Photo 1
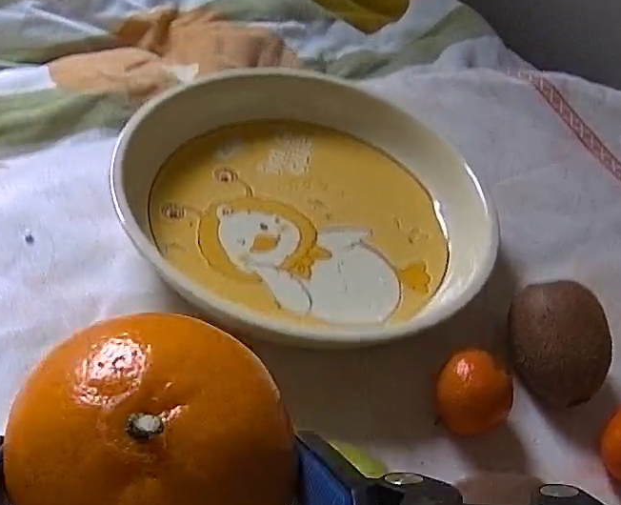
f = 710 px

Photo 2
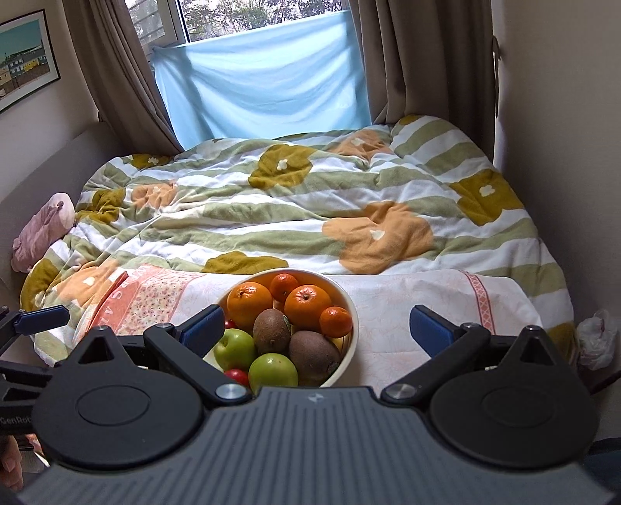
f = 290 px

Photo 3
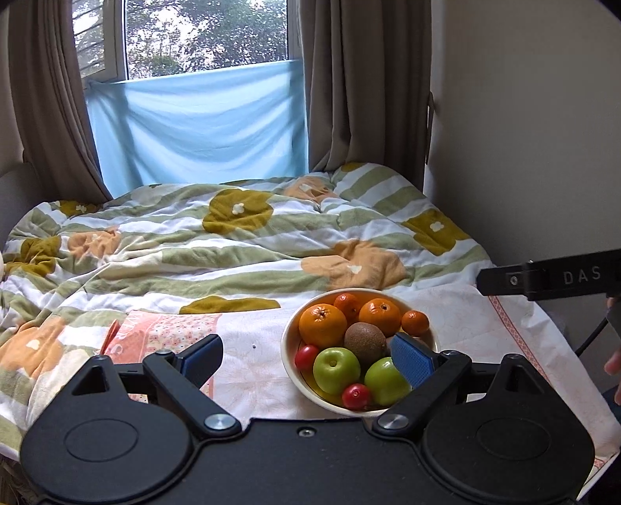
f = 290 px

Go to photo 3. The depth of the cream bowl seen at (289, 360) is 13 inches.
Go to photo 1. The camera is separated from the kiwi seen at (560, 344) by 13 inches.
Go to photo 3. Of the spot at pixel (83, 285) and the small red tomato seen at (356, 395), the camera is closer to the small red tomato seen at (356, 395).
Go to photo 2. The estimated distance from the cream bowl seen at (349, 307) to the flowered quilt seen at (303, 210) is 22 inches.
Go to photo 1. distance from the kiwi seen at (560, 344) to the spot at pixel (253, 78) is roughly 9 inches
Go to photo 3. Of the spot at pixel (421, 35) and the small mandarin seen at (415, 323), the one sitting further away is the spot at pixel (421, 35).
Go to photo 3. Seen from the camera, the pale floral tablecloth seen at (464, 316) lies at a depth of 17 inches.
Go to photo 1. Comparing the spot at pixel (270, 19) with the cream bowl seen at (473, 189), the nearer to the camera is the cream bowl seen at (473, 189).
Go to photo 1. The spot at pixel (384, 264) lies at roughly 15 inches from the camera.
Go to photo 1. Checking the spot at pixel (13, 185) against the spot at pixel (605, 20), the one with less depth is the spot at pixel (13, 185).
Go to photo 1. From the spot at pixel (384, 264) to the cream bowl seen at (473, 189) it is 3 inches.
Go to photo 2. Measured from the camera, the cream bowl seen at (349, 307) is 13 inches away.
